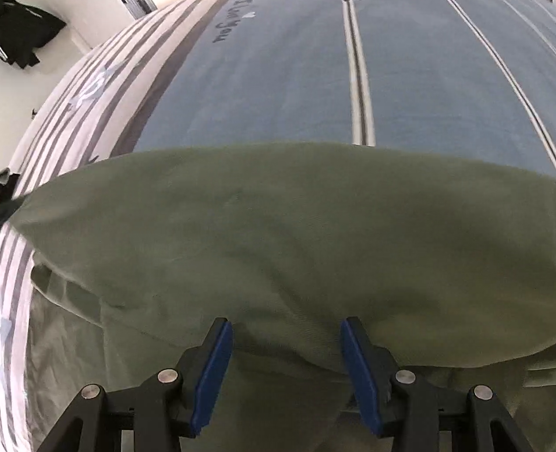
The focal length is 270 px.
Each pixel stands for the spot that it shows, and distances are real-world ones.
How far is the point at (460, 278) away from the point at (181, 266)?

about 0.132 m

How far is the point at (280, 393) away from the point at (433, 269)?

about 0.086 m

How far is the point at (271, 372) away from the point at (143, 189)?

about 0.126 m

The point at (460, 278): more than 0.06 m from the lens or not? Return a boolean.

true

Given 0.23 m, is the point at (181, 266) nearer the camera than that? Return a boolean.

true

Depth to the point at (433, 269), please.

about 0.102 m

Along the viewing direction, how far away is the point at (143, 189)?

about 0.152 m

